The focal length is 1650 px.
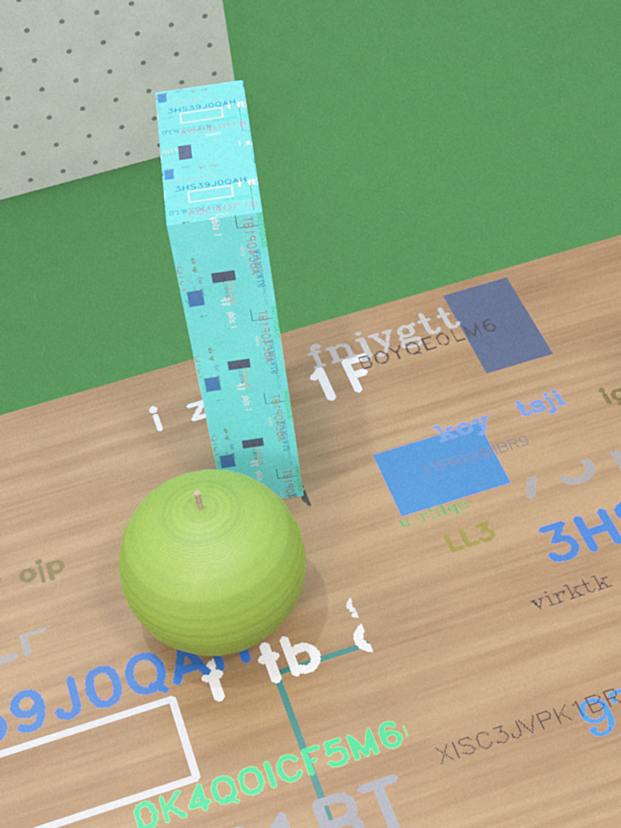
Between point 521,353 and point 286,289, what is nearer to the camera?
point 521,353

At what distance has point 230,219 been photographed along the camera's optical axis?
66.0 centimetres

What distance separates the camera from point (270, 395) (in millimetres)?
737

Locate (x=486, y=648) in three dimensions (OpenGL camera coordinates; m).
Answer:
(0.077, -0.103, -0.725)

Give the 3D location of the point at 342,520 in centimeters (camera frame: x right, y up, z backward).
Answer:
(1.5, -5.0, -78.0)

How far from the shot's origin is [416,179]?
7.136 feet

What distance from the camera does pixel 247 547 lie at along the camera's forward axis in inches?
27.05

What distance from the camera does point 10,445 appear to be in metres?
0.831

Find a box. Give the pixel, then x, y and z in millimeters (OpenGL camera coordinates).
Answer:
(227,281), at (-34, 55, -684)

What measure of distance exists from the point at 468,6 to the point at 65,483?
1.772 meters

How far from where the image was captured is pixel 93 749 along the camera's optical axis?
0.708m

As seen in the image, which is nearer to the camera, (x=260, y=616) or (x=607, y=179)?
(x=260, y=616)

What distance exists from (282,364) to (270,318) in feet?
0.095

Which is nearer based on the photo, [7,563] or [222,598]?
[222,598]

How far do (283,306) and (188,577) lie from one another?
1.369 metres

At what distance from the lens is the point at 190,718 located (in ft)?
2.342

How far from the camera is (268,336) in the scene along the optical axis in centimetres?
71.0
